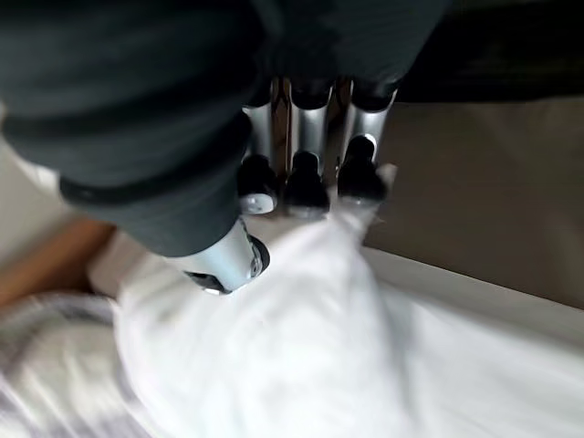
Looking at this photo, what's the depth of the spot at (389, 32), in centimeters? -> 6.5cm
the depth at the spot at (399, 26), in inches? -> 2.5in
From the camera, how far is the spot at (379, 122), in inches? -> 4.8in
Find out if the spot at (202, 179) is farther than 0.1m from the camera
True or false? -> false
